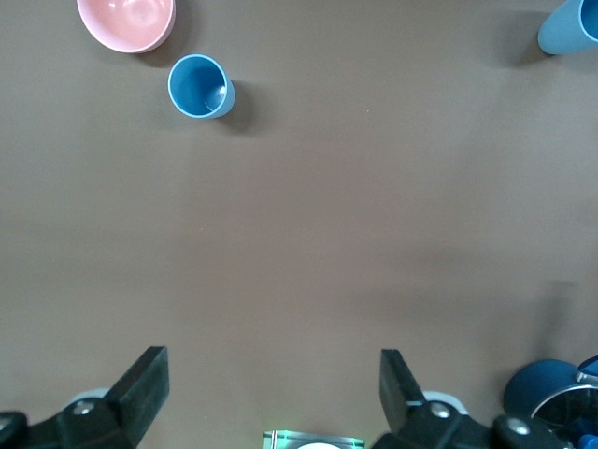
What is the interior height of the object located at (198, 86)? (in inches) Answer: 4.1 inches
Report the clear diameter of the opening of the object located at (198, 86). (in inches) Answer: 2.8 inches
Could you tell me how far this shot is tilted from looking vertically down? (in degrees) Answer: 12 degrees
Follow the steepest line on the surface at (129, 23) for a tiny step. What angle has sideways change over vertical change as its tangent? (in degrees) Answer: 80 degrees
